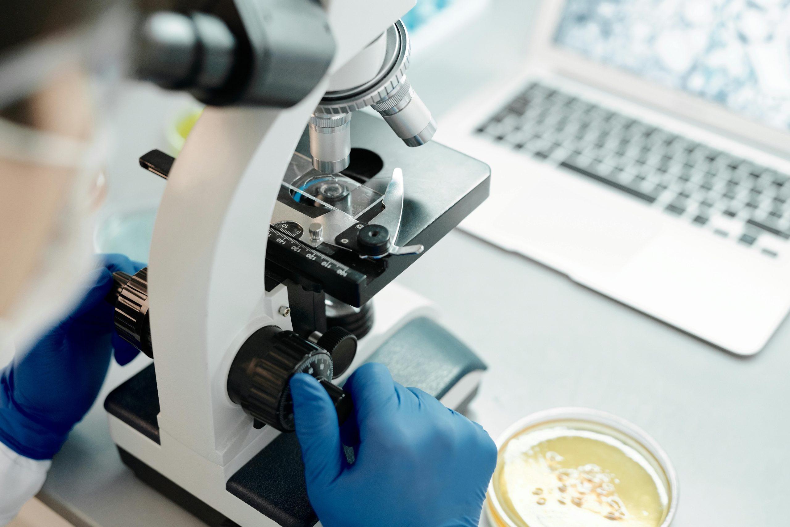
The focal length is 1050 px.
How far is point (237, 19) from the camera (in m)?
0.383
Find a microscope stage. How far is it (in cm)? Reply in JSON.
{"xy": [421, 218], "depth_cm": 54.2}
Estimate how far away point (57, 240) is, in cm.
29.1
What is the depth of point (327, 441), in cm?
49.9
